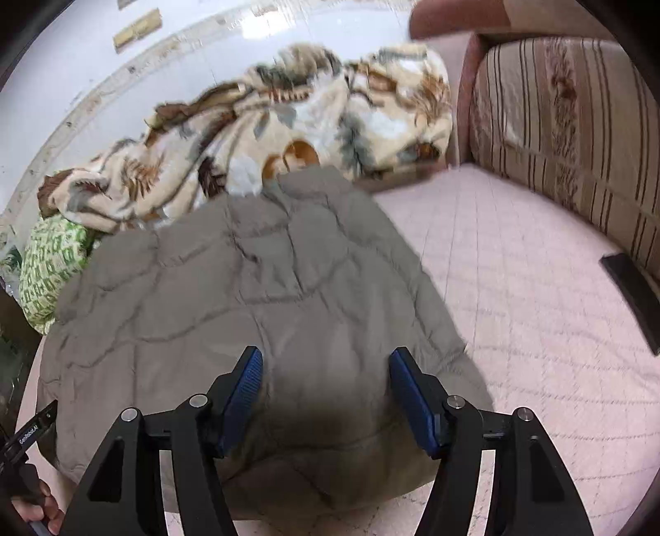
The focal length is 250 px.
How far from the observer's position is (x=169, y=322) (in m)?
0.159

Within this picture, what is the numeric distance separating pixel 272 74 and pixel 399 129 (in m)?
0.325

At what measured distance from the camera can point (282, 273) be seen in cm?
17.6

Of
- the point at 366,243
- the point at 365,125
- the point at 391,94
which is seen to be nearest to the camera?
the point at 366,243

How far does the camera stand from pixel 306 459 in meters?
0.100

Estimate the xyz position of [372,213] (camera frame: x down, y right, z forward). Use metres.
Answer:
(-0.058, 0.038, 0.200)

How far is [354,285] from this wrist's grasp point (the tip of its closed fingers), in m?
0.046

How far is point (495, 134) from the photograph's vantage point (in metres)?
0.368

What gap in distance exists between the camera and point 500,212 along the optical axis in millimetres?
316

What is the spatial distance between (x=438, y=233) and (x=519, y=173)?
0.282m

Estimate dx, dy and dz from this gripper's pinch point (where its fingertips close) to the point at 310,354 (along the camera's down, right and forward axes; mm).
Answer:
(0, -9, 1)

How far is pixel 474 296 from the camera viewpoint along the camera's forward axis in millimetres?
223

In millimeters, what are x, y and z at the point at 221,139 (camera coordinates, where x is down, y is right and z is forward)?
(-271, -197, 391)

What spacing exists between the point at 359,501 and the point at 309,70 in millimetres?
719

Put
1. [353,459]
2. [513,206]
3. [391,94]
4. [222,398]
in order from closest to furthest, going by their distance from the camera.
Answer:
[222,398]
[353,459]
[513,206]
[391,94]

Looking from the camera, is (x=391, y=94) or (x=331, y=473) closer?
(x=331, y=473)

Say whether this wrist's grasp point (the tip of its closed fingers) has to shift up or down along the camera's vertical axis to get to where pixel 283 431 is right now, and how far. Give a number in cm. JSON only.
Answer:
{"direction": "down", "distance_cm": 3.6}

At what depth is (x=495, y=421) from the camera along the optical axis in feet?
0.207

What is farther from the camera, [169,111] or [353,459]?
[169,111]

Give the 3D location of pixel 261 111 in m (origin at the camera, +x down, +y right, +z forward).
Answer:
(-0.342, -0.128, 0.407)

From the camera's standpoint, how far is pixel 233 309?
6.32 inches

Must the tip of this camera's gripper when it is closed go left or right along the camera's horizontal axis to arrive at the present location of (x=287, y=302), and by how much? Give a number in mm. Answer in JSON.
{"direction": "left", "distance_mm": 25}

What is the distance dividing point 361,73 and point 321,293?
568mm

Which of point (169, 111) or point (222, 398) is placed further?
point (169, 111)

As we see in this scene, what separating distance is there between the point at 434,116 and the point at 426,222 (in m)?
0.253

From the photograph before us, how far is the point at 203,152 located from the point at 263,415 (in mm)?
462

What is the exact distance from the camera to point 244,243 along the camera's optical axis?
21.1 cm
